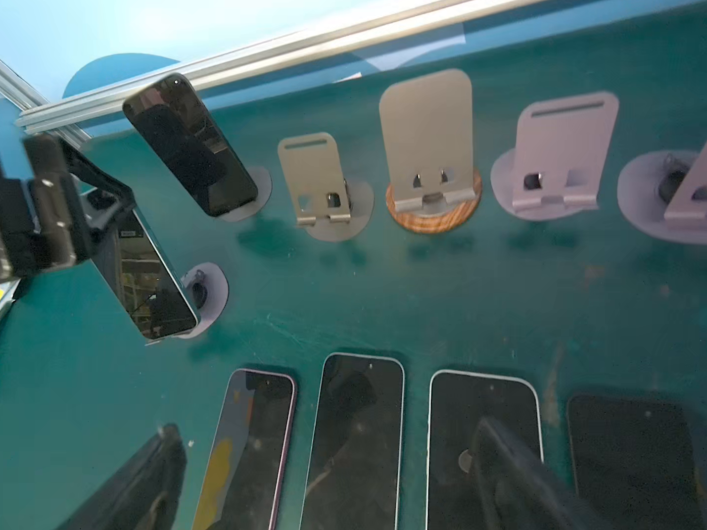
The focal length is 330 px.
Counting everything to the gripper's right as seen by the camera, is the purple phone one of the things counted? -> no
Hit the purple phone from its right side, as seen in the image: would it move toward the picture's middle? -> no
